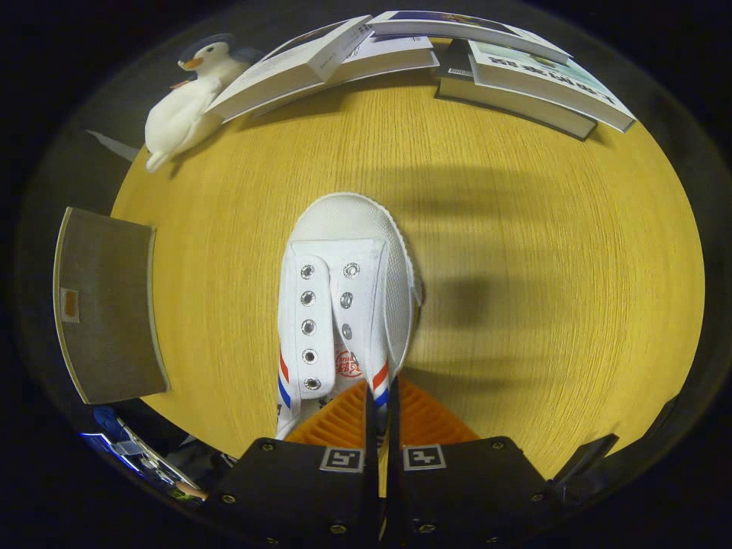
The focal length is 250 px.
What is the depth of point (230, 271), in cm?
21.1
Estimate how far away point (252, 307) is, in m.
0.203
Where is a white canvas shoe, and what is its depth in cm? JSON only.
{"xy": [350, 294], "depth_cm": 13.1}
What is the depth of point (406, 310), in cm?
14.3
